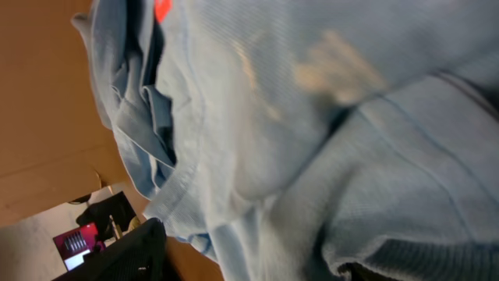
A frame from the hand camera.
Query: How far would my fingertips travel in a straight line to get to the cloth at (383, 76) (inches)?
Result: 2.7 in
